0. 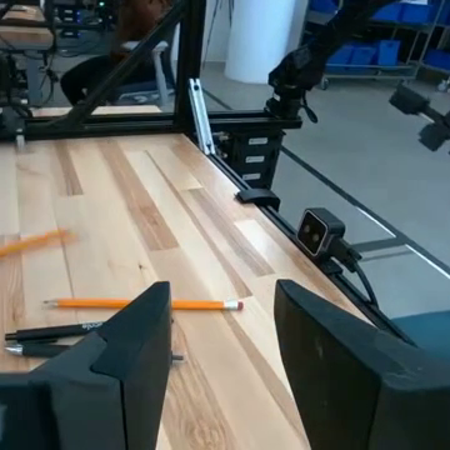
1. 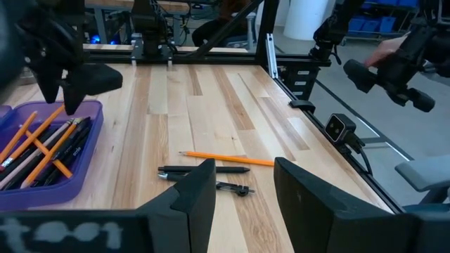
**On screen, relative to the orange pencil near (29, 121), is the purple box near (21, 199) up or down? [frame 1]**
down

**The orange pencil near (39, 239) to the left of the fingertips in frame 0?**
yes

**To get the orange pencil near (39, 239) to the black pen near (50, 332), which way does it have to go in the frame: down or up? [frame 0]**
down

